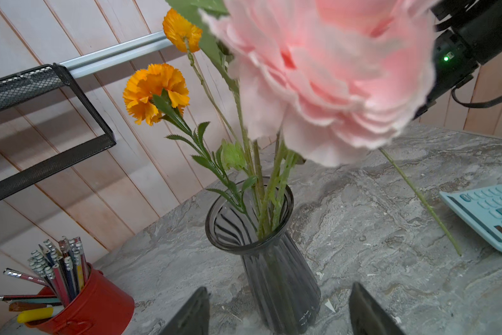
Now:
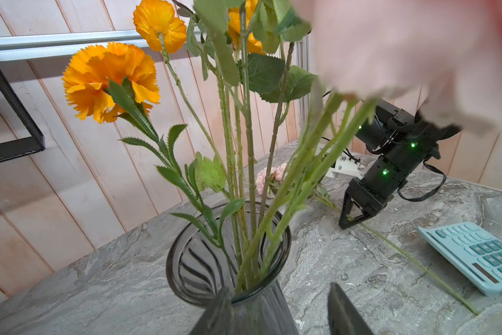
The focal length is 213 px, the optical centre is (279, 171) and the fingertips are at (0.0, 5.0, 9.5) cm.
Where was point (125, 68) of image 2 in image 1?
[161, 82]
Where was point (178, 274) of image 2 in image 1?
[214, 232]
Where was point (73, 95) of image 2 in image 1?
[131, 109]
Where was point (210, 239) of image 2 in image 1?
[236, 207]
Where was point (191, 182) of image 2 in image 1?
[218, 164]
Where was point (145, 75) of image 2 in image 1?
[176, 83]
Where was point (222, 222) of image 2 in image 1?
[242, 193]
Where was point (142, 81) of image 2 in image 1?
[175, 88]
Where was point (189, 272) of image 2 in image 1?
[222, 231]
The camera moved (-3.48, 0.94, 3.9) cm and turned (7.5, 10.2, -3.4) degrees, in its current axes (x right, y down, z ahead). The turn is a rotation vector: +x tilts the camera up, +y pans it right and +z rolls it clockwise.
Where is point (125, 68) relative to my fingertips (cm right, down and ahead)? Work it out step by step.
In image 1: (161, 82)
Lens distortion: small
Without the rotation = (161, 82) rotated by (-7.5, -10.2, 3.4) degrees = (119, 96)
Disparity in y = 96 - 68 = 28 px
Pixels from centre = 96 - 171 = -75 px
Depth = (focal length × move down - pixels from centre × move ahead) / disparity = (213 × 0.94 - (-75) × 3.9) / 28 = (200.22 - (-292.5)) / 28 = 492.72 / 28 = 17.6 cm
Right of the camera ≈ -12.8 cm
Down from the camera ≈ -8.0 cm
Offset = (right, down, depth) - fingertips = (-12.8, -8.0, 17.6) - (0.0, 5.0, 9.5) = (-12.8, -13.0, 8.1) cm
Would closing now pinch that exact spot? no
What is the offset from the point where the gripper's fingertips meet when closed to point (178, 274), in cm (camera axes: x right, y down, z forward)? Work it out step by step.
In image 1: (214, 232)
Lens distortion: small
Without the rotation = (214, 232) rotated by (-7.5, -10.2, 3.4) degrees = (160, 264)
Disparity in x = 160 - 178 = -18 px
Pixels from centre = 160 - 279 = -119 px
Depth = (focal length × move right - pixels from centre × move ahead) / disparity = (213 × (-3.48) - (-119) × 3.9) / (-18) = (-741.24 - (-464.1)) / (-18) = -277.14 / (-18) = 15.4 cm
Right of the camera ≈ -7.3 cm
Down from the camera ≈ 7.0 cm
Offset = (right, down, depth) - fingertips = (-7.3, 7.0, 15.4) - (0.0, 5.0, 9.5) = (-7.3, 2.0, 5.9) cm
Would closing now pinch that exact spot? no
